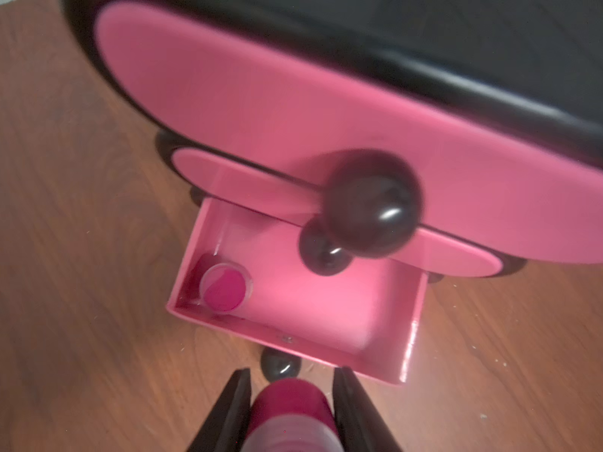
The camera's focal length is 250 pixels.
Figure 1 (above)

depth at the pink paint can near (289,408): 7 cm.
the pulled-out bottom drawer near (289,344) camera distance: 19 cm.
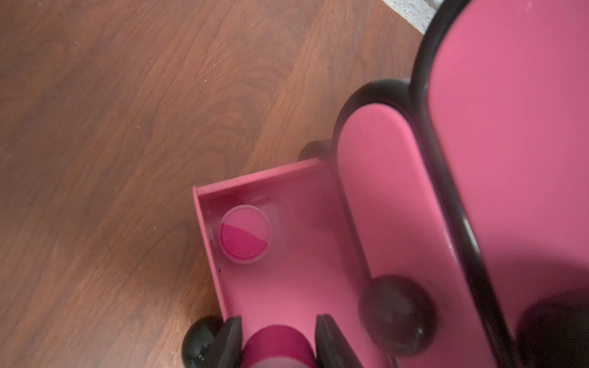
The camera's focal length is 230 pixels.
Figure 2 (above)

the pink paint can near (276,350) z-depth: 7 cm.
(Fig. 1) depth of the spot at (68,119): 23 cm.
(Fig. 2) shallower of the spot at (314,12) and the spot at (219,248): The spot at (219,248).
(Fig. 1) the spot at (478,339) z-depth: 23 cm.
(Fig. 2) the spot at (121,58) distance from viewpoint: 17 cm.
